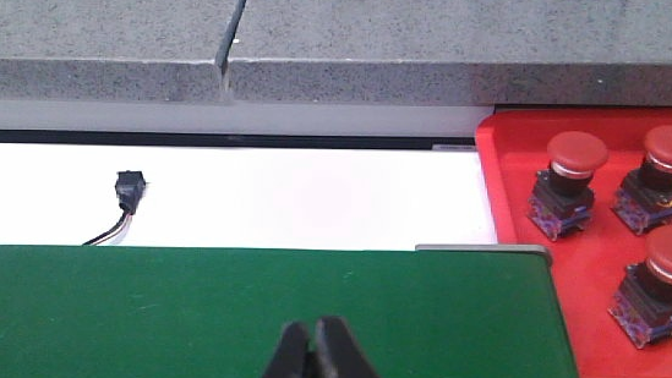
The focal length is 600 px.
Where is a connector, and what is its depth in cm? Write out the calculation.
Position in the image: (131, 184)
Endpoints: (130, 171), (130, 214)
Apparent size = 214 - 171 = 43 px
Actual size ≈ 3.7 cm
Distance from the camera = focal length * actual size / apparent size = 600 * 3.7 / 43 = 51.6 cm
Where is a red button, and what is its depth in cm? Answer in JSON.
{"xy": [577, 151], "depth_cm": 40.1}
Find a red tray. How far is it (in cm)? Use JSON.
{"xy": [590, 259], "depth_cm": 43.1}
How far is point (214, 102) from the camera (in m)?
0.498
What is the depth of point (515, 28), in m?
0.482
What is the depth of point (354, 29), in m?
0.491
